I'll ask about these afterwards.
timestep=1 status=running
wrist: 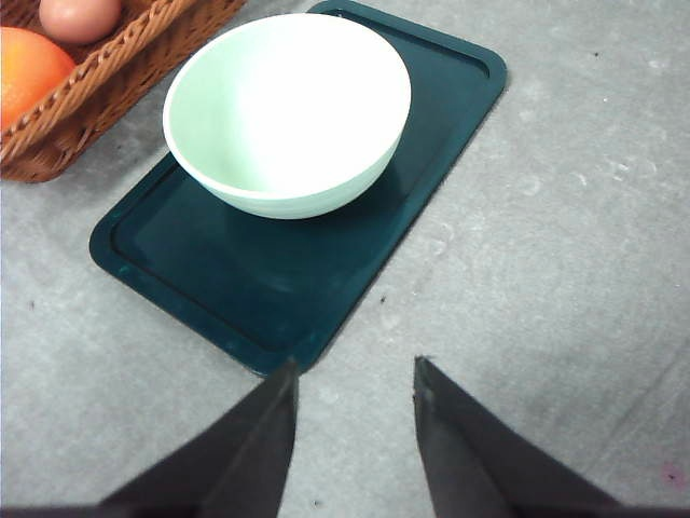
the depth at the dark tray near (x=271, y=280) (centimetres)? 28.0
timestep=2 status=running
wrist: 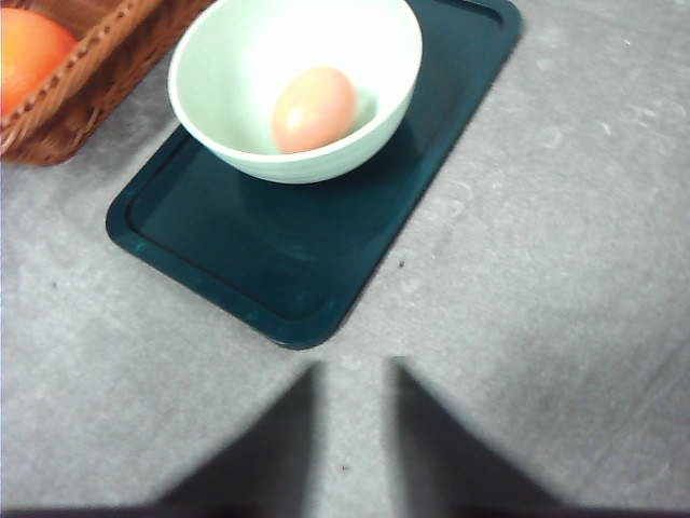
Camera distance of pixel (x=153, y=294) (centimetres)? 28.0
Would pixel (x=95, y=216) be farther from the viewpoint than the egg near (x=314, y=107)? Yes.
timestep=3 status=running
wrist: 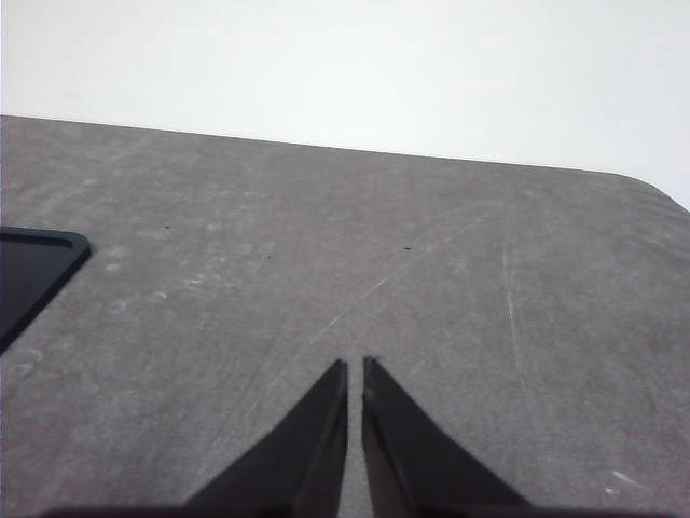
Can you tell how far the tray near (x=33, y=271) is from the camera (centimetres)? 36.8
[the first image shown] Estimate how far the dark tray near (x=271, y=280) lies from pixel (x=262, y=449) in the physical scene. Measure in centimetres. 19.5
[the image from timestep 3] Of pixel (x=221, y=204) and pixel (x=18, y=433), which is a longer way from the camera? pixel (x=221, y=204)
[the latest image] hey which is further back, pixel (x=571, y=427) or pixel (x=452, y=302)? pixel (x=452, y=302)
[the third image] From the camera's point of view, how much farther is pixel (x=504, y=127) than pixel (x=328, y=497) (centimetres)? 60.0
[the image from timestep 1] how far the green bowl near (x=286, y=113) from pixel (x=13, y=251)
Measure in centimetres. 19.1
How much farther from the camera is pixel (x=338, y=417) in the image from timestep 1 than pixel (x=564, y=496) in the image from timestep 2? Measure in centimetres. 3.3
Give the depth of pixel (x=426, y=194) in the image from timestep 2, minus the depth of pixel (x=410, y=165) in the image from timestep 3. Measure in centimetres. -40.0
